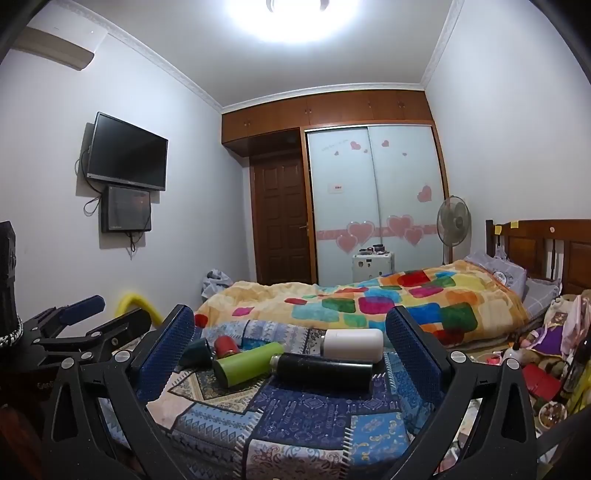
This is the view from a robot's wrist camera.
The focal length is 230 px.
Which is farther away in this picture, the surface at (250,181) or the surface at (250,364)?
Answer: the surface at (250,181)
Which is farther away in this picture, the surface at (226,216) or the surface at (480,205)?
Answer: the surface at (226,216)
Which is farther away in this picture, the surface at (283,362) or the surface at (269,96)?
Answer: the surface at (269,96)
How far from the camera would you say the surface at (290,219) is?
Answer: ~3.11 meters
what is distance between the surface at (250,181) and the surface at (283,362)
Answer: ~3.09 meters
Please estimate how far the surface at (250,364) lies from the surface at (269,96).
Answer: ~2.85 meters
